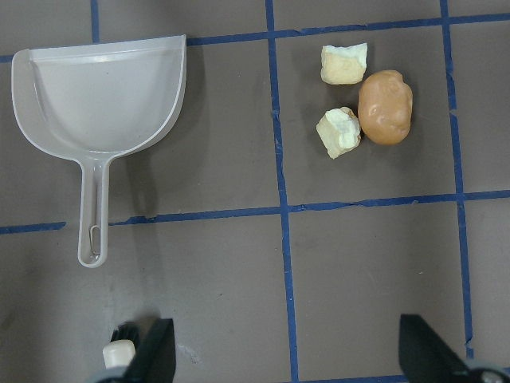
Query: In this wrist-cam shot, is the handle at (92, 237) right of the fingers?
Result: no
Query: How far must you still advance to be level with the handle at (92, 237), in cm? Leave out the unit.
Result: 27.7
